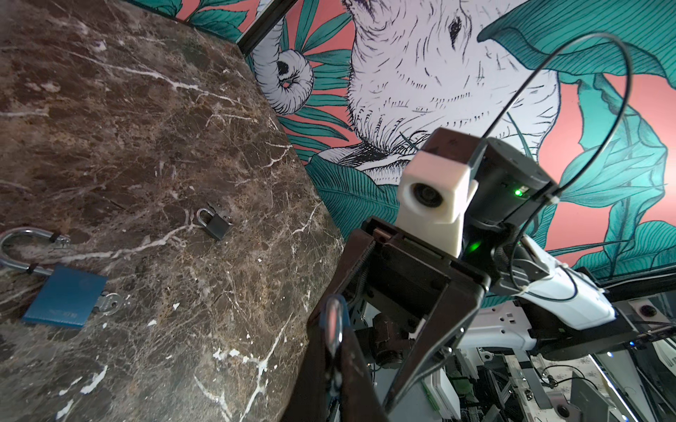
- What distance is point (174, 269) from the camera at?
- approx. 30.6 centimetres
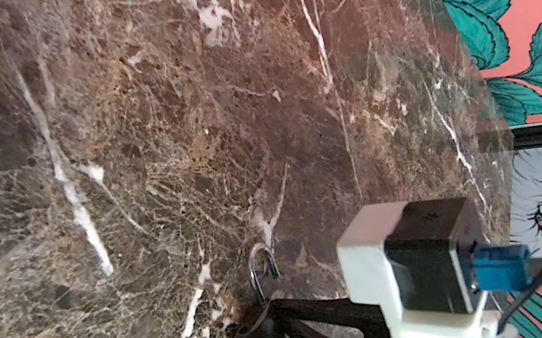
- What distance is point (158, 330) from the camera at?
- approx. 21.8 centimetres
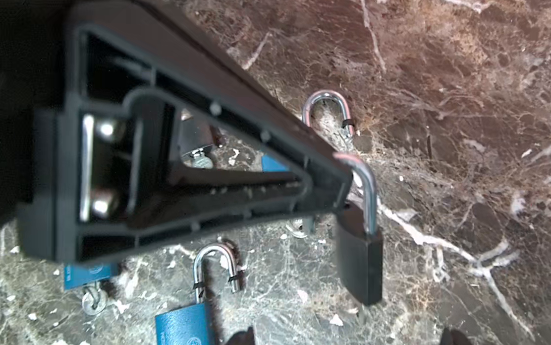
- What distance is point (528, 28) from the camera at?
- approx. 21.7 centimetres
